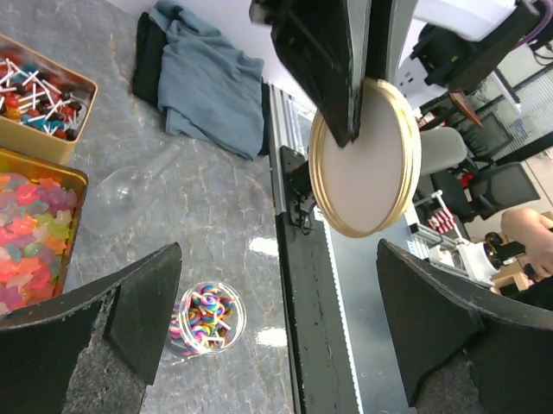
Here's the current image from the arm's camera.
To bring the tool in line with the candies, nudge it left.
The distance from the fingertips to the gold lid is 6 cm.
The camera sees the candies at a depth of 41 cm.
